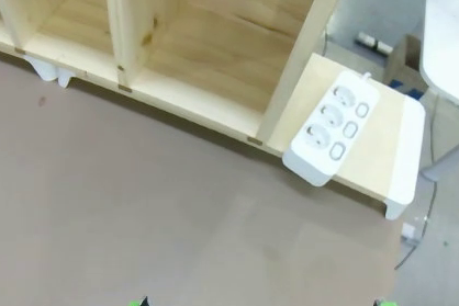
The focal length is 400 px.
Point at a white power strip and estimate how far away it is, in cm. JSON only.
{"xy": [316, 153], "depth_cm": 49.2}
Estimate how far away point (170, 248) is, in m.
0.513
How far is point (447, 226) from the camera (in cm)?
166.3
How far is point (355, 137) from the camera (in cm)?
51.6
